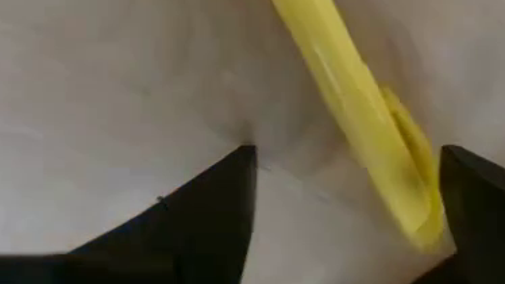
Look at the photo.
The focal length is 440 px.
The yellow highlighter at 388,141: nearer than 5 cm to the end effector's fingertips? Yes
